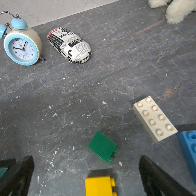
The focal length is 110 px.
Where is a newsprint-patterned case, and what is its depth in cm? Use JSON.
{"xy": [70, 44], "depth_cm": 27.0}
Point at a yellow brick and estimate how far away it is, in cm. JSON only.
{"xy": [100, 185], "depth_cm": 16.0}
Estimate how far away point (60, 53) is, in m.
0.30
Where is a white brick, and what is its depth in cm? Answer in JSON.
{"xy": [154, 119], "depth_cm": 17.5}
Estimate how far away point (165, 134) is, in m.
0.16
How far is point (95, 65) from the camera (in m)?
0.27
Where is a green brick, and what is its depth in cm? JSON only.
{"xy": [102, 148], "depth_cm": 18.0}
